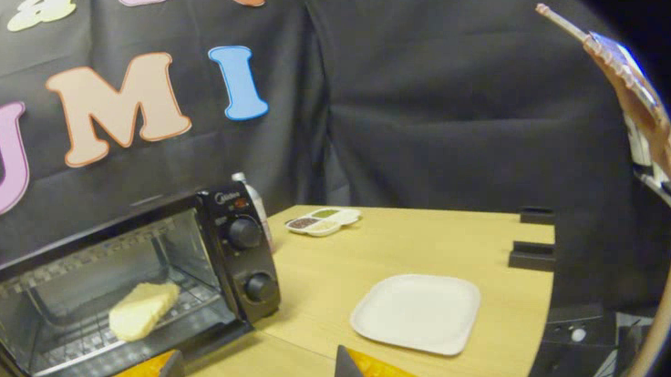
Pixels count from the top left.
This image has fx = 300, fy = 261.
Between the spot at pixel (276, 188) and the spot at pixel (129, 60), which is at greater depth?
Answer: the spot at pixel (276, 188)
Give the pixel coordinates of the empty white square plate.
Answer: (418, 311)
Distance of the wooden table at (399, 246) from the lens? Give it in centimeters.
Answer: 50.5cm
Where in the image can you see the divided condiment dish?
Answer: (322, 220)
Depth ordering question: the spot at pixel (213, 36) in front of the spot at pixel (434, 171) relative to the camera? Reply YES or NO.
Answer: YES
